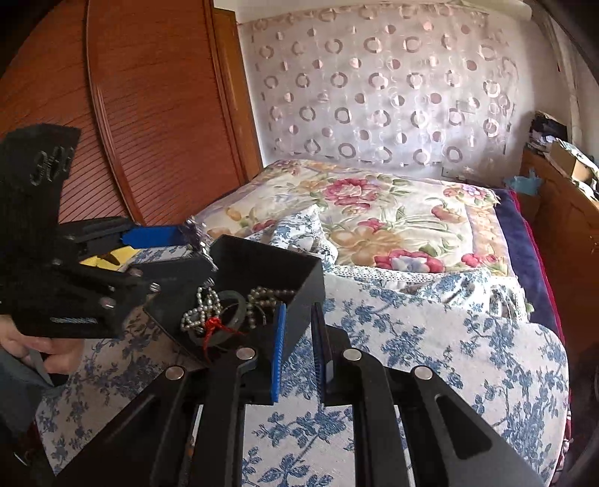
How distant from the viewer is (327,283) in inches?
9.81

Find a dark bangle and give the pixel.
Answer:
[234, 311]

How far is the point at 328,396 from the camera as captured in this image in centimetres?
6.5

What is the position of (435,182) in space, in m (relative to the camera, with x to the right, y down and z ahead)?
(0.719, -0.366, 1.014)

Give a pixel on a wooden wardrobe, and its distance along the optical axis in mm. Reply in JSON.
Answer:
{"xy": [150, 112], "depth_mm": 691}

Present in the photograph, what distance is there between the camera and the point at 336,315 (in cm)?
21.7

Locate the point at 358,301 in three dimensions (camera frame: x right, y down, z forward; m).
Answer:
(0.060, 0.049, 0.223)

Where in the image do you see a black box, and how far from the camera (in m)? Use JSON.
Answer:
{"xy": [262, 259], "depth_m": 0.232}

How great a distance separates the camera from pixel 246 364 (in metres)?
0.072

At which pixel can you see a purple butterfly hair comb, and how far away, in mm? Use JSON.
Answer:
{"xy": [195, 232], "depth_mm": 161}

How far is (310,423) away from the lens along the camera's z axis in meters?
0.139

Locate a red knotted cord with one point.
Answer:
(213, 324)

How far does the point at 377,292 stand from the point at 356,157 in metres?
1.902

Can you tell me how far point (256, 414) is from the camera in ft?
0.489

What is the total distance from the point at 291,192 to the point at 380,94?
1.199m

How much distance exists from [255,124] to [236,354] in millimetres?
2403

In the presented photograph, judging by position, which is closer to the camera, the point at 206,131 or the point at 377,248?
the point at 377,248

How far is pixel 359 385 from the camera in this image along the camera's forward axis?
6.4 centimetres

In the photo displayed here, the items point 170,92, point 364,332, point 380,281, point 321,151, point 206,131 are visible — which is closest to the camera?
point 364,332

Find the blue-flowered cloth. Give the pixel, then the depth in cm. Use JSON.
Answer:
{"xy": [431, 337], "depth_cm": 17.5}

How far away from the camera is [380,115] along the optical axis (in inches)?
60.28

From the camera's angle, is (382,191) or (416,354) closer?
(416,354)

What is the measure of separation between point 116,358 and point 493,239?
1.073 m
